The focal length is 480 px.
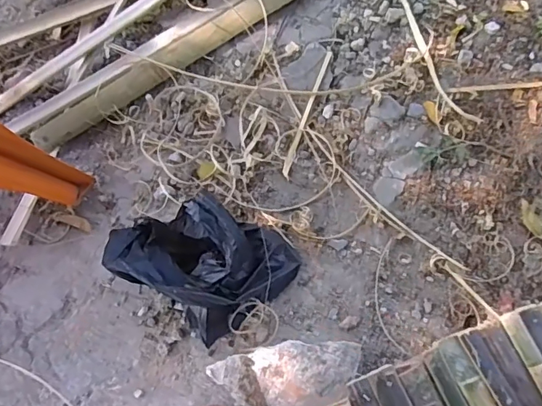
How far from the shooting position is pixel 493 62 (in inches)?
28.79

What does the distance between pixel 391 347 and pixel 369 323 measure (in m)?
0.040

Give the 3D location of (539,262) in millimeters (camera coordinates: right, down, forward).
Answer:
(368, 82, 662)

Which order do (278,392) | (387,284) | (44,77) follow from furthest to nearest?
(44,77) → (387,284) → (278,392)

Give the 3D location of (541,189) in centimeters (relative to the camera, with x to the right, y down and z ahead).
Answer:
(37.8, -1.9, 67.6)

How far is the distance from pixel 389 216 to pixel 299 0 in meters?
0.395

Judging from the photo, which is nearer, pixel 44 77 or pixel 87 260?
pixel 87 260

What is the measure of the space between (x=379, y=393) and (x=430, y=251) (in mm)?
223

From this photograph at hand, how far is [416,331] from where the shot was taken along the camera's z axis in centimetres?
64.9

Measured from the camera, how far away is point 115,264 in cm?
60.8

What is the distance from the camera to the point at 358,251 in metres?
0.688

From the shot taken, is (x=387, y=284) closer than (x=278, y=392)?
No

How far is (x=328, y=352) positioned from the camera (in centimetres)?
59.6

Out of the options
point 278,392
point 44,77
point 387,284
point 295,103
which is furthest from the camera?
point 44,77

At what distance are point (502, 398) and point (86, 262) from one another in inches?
23.04

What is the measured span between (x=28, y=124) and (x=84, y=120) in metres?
0.092

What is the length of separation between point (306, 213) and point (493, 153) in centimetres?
28.1

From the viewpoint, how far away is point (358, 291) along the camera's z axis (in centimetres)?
66.7

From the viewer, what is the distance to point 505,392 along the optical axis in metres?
0.555

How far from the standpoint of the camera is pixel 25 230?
0.741 metres

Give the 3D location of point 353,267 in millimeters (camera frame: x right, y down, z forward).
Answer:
(116, 92, 680)

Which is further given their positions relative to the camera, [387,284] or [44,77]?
[44,77]

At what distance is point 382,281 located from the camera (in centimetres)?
67.2
